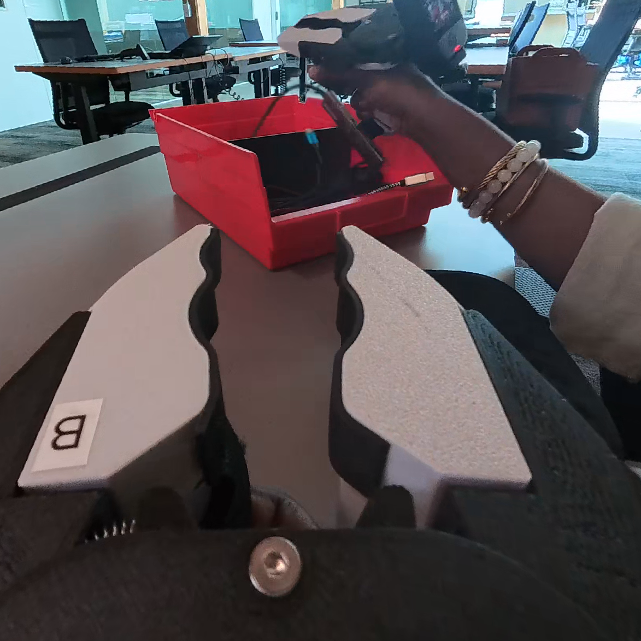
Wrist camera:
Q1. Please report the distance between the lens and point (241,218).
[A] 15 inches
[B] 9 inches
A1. [A]

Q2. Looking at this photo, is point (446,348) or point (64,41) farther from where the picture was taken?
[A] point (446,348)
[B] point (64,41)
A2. [B]

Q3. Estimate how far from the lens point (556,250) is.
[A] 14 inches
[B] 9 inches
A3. [A]

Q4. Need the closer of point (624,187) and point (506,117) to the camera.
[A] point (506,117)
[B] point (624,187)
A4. [A]

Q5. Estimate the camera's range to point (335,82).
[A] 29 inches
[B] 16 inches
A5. [B]

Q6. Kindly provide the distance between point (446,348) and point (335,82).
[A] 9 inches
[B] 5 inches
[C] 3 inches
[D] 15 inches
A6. [D]

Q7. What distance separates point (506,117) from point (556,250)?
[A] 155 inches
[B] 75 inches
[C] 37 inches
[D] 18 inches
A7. [B]

